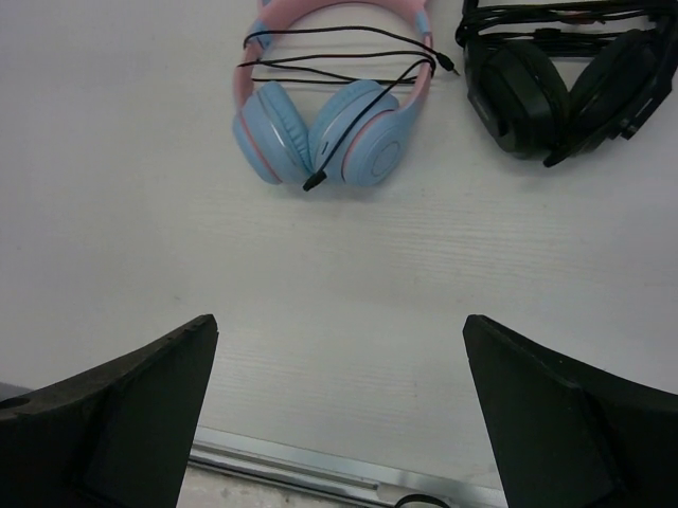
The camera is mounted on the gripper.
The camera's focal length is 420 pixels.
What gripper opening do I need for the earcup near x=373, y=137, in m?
0.077 m
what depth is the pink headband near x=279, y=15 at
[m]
0.393 m
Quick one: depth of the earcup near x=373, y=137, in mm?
311 mm
